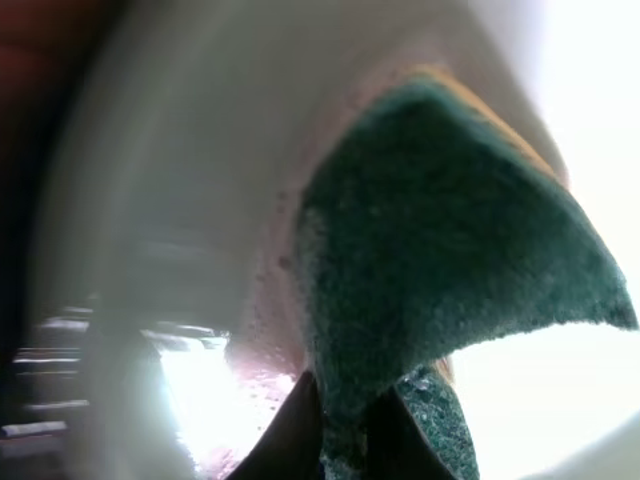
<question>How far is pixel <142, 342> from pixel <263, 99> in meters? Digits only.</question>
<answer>0.057</answer>
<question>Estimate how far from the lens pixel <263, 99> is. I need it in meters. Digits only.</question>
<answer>0.084</answer>
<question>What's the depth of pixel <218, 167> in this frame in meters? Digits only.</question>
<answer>0.087</answer>
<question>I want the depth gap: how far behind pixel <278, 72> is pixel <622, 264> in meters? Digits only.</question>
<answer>0.035</answer>
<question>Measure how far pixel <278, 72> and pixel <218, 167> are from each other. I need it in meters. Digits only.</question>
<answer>0.022</answer>
